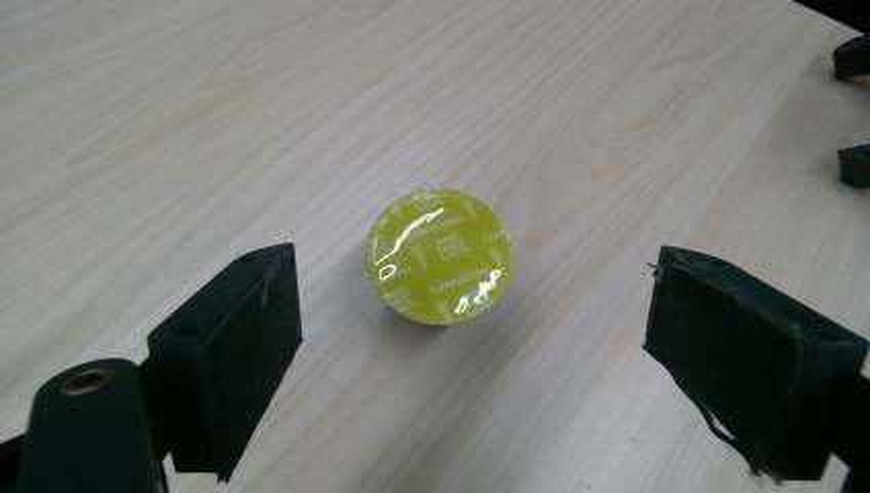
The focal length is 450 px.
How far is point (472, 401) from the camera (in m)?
0.172
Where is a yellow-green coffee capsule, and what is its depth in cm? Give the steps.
Position in the image: (440, 251)
Endpoints: (368, 256), (511, 256)
Span in the image = 511 - 368 = 143 px
Real span ≈ 5.2 cm
Depth = focal length · real span / span in the image = 450 · 5.2 / 143 = 16.4 cm
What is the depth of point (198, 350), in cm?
6.4
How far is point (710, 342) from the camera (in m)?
0.080
